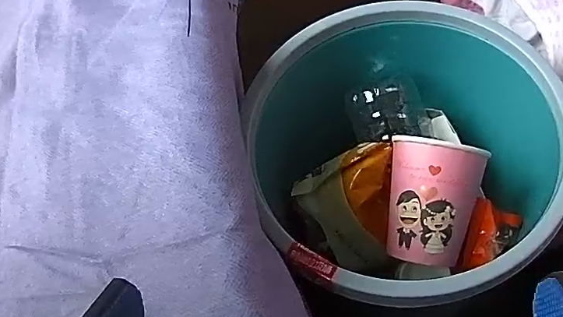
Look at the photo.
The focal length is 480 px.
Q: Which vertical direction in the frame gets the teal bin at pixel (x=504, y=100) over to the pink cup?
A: down
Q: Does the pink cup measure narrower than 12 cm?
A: yes
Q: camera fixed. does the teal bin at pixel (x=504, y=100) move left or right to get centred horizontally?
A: left
